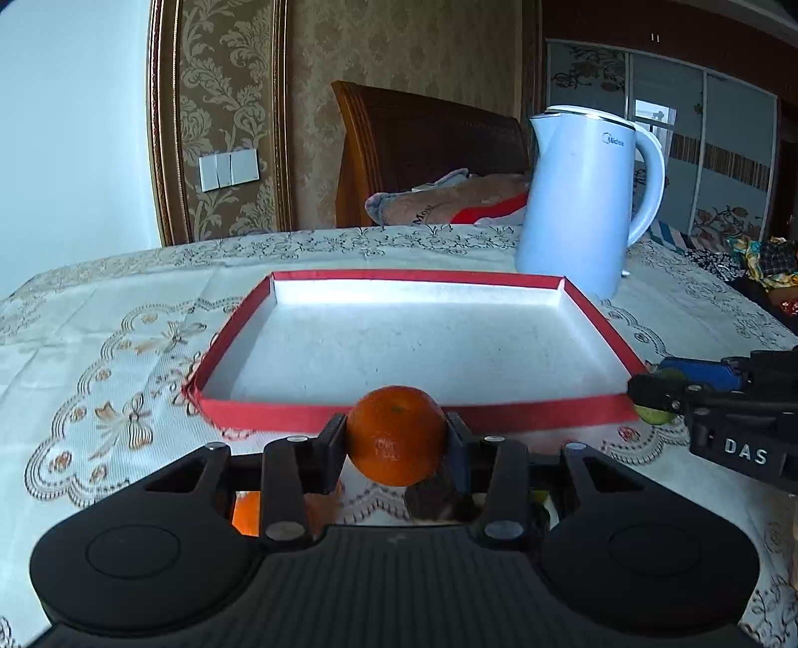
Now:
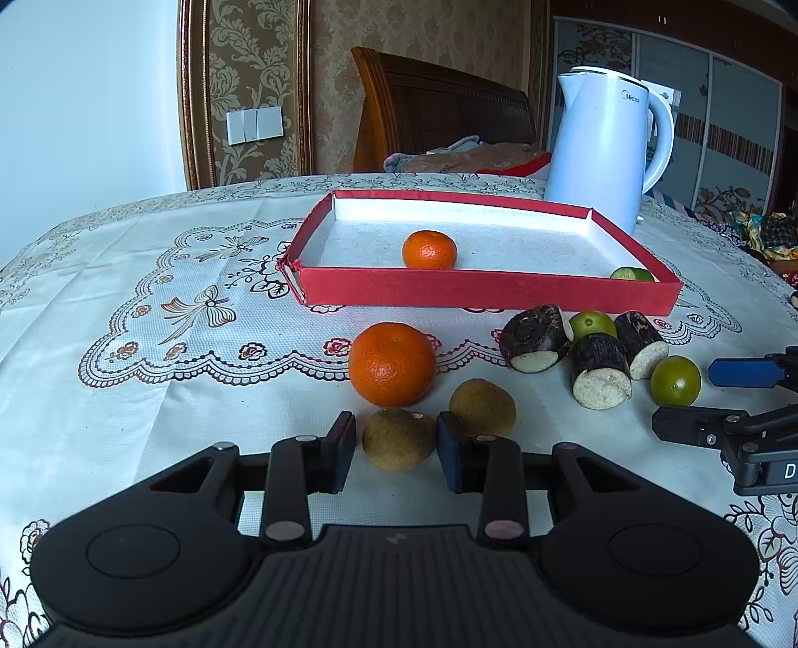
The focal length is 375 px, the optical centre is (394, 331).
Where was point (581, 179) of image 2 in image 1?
[558, 237]
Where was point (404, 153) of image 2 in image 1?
[387, 192]
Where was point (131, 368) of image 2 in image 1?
[65, 483]
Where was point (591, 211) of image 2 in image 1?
[564, 280]
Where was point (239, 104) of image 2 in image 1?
[212, 148]
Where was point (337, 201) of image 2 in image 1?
[276, 283]
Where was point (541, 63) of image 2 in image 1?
[534, 86]
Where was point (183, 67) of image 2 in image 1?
[153, 111]
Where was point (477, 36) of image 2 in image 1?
[466, 63]
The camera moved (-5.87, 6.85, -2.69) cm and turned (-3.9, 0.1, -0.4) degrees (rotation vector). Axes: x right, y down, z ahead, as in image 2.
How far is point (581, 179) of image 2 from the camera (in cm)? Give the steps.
In image 1: (558, 237)
Lens distortion: too large to triangulate
Depth by eye ≈ 43.6 cm
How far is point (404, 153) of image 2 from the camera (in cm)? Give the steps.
In image 1: (387, 192)
Lens distortion: too large to triangulate
Depth by eye ≈ 124.7 cm
